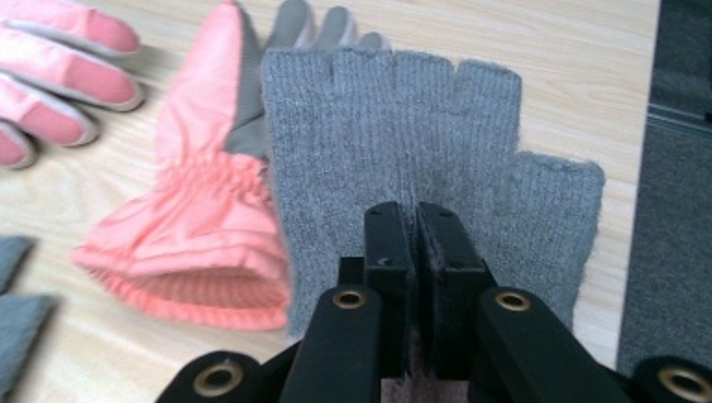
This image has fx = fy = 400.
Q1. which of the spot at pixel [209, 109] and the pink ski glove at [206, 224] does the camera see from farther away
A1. the spot at pixel [209, 109]

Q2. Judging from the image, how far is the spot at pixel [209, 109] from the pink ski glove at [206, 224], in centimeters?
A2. ~6.8 centimeters

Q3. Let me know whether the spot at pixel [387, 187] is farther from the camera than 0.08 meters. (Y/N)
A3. Y

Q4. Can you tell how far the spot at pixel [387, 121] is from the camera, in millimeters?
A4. ~146 millimeters

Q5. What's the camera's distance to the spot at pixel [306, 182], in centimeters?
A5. ~13.7 centimeters

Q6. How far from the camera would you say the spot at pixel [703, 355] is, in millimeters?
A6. ~849 millimeters

